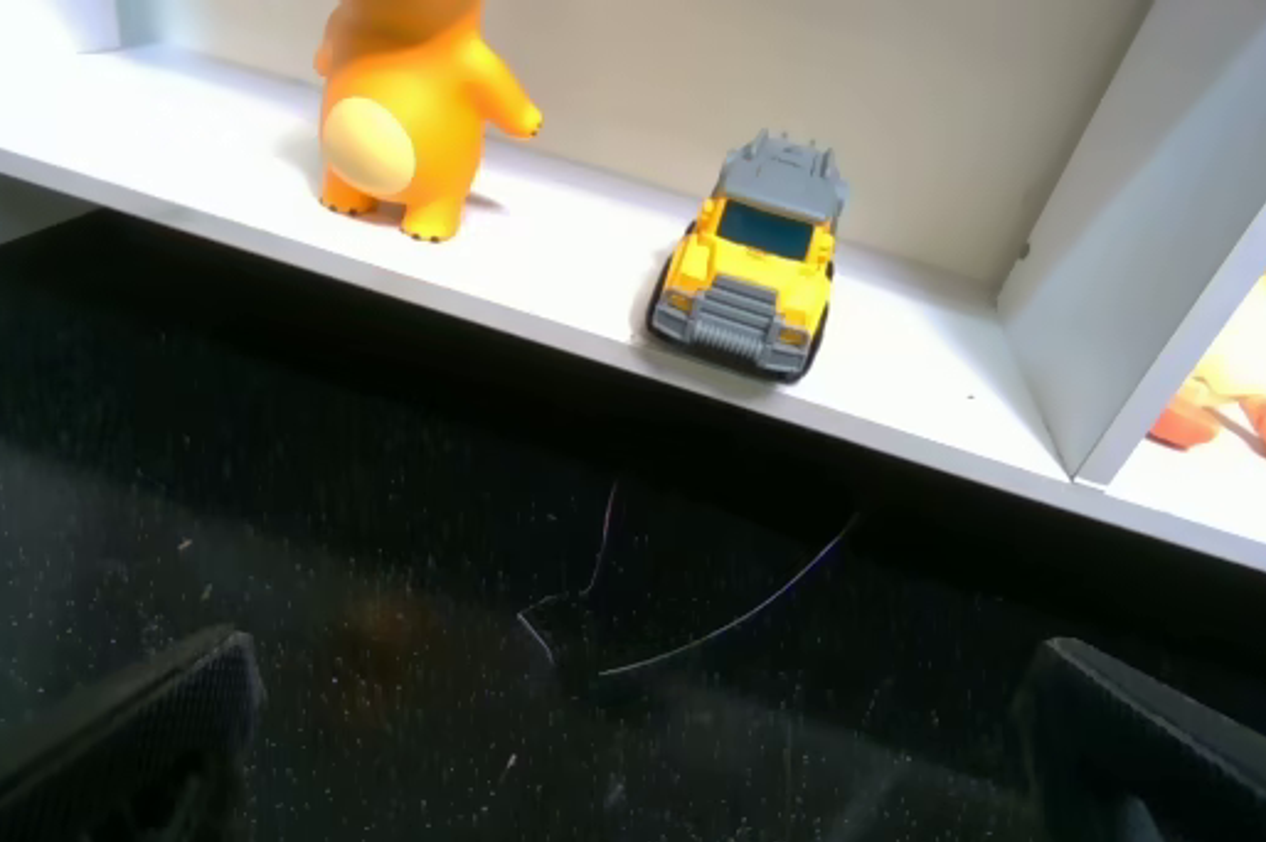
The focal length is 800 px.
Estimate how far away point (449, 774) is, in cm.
24.7
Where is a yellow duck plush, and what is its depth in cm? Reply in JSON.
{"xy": [1240, 377], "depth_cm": 32.3}
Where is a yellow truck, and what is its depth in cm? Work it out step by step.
Pixel: (737, 308)
Edge pixels: (691, 227), (834, 275)
Span in the image = √((834 − 691)² + (275 − 227)²) = 151 px
Actual span ≈ 5.2 cm
Depth = focal length × actual span ÷ span in the image = 800 × 5.2 ÷ 151 = 27.5 cm
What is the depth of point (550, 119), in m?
0.458
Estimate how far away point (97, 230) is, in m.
0.488
